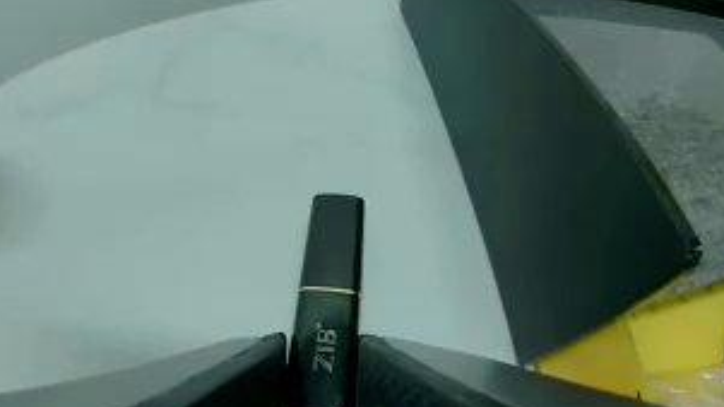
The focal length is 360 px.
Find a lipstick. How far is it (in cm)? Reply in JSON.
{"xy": [328, 304], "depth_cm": 12.3}
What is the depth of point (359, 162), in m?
0.170
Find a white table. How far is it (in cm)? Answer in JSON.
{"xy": [87, 155], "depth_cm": 18.3}
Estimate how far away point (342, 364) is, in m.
0.113
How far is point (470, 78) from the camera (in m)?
0.146
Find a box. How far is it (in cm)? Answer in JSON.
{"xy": [592, 133], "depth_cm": 7.4}
